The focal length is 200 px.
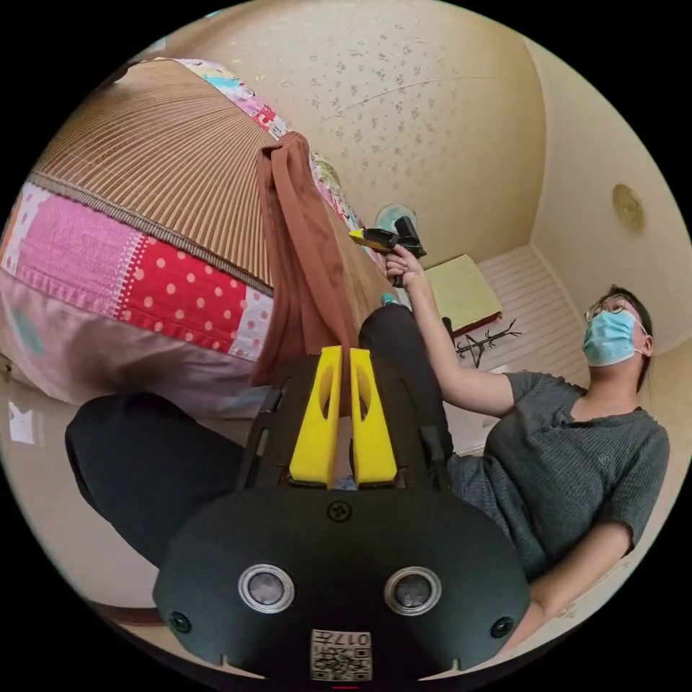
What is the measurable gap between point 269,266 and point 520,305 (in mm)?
3220

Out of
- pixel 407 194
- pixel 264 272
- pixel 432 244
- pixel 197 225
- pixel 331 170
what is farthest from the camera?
pixel 432 244

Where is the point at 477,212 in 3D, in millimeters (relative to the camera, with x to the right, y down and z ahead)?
(1509, -1640, 1734)

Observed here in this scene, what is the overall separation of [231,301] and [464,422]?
9.130ft

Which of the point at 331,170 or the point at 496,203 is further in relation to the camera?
the point at 496,203

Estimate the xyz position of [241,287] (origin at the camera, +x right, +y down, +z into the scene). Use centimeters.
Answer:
(-10.9, -6.7, 18.3)

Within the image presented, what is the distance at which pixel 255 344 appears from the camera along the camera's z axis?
0.21 metres

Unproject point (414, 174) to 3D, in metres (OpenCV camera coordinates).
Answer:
(0.597, -1.613, 1.354)

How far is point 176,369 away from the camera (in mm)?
167

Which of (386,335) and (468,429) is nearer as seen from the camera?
(386,335)

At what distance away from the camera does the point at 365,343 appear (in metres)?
0.43

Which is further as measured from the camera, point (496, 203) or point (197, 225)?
point (496, 203)

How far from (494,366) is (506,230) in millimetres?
1910

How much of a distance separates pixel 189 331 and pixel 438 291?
2858mm

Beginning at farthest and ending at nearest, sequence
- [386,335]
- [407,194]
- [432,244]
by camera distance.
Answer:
[432,244], [407,194], [386,335]

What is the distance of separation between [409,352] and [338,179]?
59.59 inches

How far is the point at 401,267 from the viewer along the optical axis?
42.8 cm

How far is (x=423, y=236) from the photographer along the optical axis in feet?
6.79

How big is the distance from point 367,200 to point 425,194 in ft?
1.96

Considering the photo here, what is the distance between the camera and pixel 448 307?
2.42 meters

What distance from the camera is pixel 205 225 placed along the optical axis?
15.0 centimetres

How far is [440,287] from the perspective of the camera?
8.284ft

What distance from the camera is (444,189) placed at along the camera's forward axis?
1.50 metres
